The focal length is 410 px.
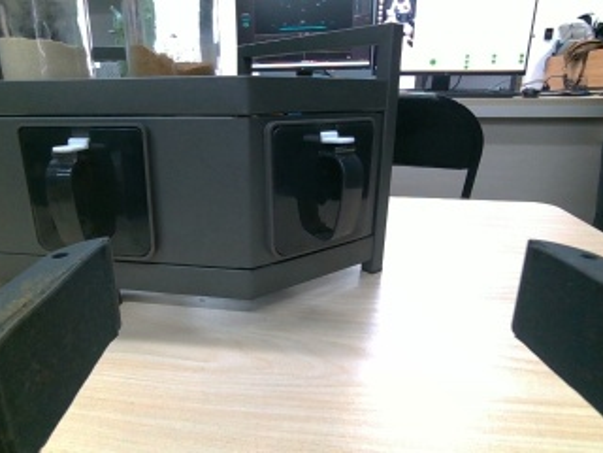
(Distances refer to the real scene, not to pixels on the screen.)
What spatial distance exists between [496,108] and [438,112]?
2.219 feet

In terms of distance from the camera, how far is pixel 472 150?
3.249ft

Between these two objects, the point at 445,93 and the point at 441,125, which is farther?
the point at 445,93

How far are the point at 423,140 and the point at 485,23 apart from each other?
38.23 inches

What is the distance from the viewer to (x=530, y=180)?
1566 mm

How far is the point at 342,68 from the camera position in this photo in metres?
1.854

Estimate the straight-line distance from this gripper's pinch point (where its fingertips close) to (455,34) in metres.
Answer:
1.853

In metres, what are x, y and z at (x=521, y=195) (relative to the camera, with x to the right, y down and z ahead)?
(0.824, -0.118, 1.591)

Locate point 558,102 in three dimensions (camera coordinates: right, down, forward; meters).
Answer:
(0.887, -0.428, 1.465)

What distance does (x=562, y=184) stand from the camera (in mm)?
1549

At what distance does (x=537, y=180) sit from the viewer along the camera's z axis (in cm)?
156.0

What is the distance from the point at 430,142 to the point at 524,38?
3.252 ft

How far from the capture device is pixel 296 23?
1.806m

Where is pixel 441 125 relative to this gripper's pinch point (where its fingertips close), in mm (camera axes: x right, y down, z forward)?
(324, -243, 866)

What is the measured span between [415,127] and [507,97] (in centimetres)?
77.2

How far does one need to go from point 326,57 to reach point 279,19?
0.869 ft

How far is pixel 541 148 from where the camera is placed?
152.4 centimetres

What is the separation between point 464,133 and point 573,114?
2.531 feet

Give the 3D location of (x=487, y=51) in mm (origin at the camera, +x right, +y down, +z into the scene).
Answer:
(738, -697, 1675)

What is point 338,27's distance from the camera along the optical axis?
1.791m

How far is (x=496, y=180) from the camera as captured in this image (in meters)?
1.589
